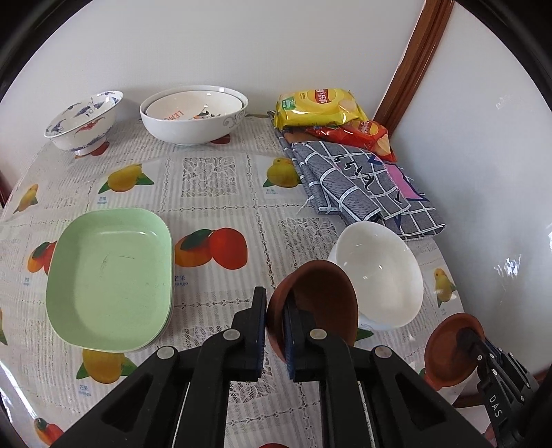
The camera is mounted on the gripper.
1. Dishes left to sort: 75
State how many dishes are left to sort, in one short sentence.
There are 75 dishes left to sort.
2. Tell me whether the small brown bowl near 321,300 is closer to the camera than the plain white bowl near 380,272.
Yes
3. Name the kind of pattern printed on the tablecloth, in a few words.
Colourful fruit print
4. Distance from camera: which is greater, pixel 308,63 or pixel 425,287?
pixel 308,63
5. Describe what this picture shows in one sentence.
A black gripper reaches over a table with a patterned cloth, where round dishes in green, brown and white sit near snack packets and a folded striped cloth.
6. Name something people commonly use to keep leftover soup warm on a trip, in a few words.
An insulated flask
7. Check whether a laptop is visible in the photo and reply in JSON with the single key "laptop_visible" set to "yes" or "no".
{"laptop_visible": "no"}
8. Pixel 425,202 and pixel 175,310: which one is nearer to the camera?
pixel 175,310
